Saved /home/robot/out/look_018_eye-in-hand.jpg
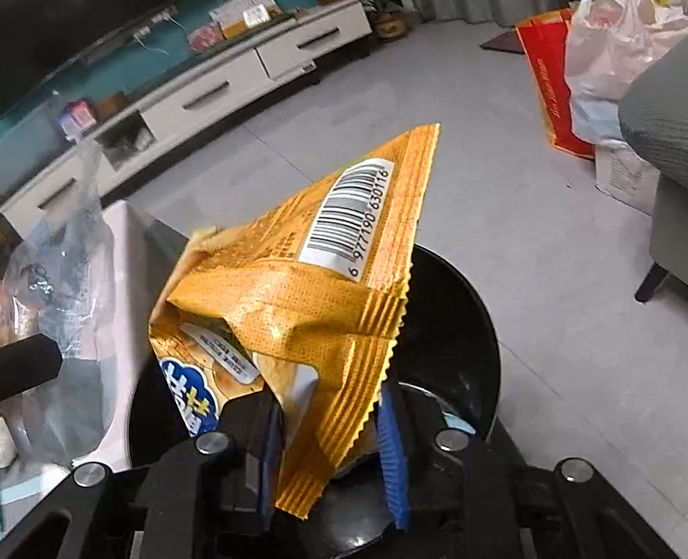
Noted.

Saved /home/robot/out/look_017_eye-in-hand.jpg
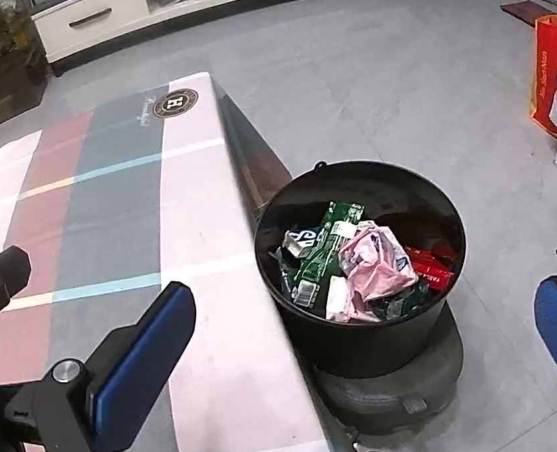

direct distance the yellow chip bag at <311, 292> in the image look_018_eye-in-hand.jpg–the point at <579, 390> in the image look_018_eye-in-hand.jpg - 59.6 centimetres
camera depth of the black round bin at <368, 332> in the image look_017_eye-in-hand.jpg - 36.0 centimetres
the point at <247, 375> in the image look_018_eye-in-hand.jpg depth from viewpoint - 13.0 centimetres
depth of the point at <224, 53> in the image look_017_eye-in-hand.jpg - 165.1 centimetres
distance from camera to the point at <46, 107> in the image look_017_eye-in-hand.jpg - 167.3 centimetres
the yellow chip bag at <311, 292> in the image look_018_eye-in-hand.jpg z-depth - 10.0 centimetres
